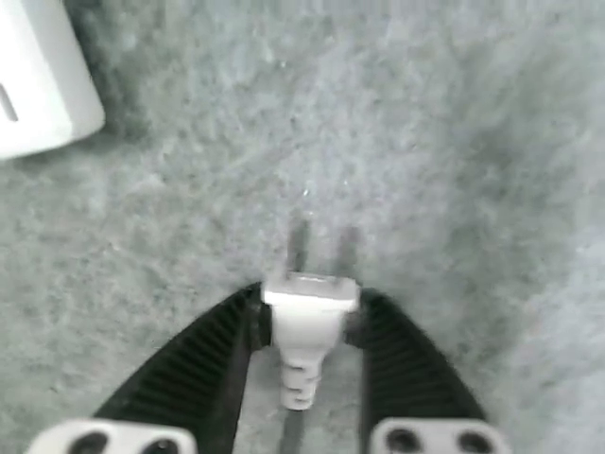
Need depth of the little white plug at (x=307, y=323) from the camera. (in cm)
Somewhere near 11.6 cm.
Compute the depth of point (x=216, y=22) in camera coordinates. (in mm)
It's 98 mm away.
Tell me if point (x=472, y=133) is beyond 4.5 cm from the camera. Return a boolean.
true
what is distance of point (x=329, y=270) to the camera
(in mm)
It's about 122 mm away.
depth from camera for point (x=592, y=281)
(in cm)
Maybe 13.3 cm.
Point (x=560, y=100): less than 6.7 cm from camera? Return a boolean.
false
